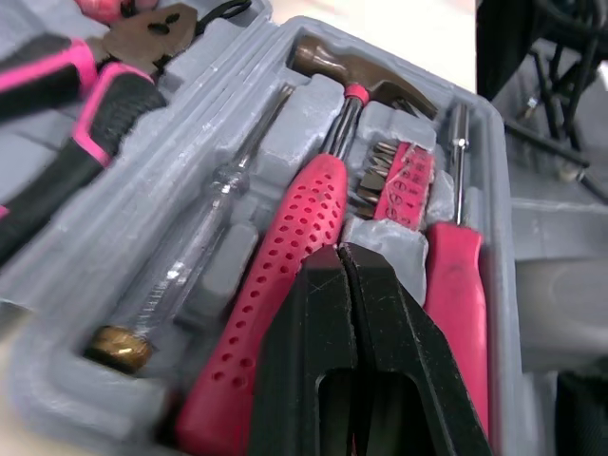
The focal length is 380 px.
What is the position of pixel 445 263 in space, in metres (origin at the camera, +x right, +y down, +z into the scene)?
(0.048, 0.012, 0.129)

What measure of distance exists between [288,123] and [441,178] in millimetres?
72

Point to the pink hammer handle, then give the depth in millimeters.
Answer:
(304, 229), 120 millimeters

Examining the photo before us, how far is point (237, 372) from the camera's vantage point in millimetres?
92

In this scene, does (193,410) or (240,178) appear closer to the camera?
(193,410)

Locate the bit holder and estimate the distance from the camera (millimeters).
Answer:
(399, 180), 154 millimeters

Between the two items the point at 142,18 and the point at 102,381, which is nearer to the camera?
the point at 102,381

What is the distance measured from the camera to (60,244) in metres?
0.095

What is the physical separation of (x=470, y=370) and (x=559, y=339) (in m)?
0.186

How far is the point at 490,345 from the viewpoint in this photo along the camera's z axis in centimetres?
11.5

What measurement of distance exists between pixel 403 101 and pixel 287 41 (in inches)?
2.53

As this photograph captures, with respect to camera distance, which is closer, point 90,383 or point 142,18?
point 90,383

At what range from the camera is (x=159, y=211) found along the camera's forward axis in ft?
0.366

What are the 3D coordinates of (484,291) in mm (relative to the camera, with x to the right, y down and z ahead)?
(62, 22, 130)

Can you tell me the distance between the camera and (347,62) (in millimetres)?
187

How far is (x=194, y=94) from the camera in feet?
0.468

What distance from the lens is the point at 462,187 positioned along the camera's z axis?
0.555ft

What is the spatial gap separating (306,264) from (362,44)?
15.8 centimetres

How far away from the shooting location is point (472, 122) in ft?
0.665
